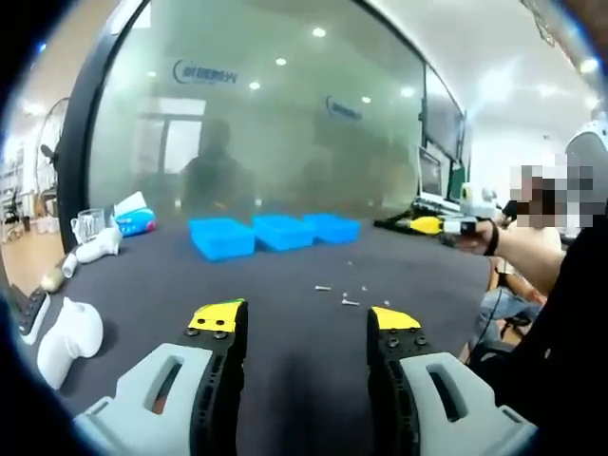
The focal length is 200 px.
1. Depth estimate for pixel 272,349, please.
The z-distance from the camera to pixel 272,349 is 189 mm.
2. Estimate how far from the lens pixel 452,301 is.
From where the picture was taken, pixel 452,301 is about 273 mm away.
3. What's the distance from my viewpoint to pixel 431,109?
The depth of pixel 431,109 is 663 mm.
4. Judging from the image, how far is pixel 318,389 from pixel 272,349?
Between pixel 318,389 and pixel 272,349, the distance is 72 mm.
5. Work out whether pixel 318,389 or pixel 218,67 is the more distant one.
Of the two, pixel 318,389 and pixel 218,67, the farther is pixel 218,67.
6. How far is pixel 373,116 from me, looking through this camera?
Pixel 373,116 appears at a camera distance of 937 mm.
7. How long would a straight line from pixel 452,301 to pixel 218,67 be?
The 3D distance between pixel 452,301 and pixel 218,67 comes to 932 mm.
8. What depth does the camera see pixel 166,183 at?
The z-distance from the camera to pixel 166,183 is 521 mm.
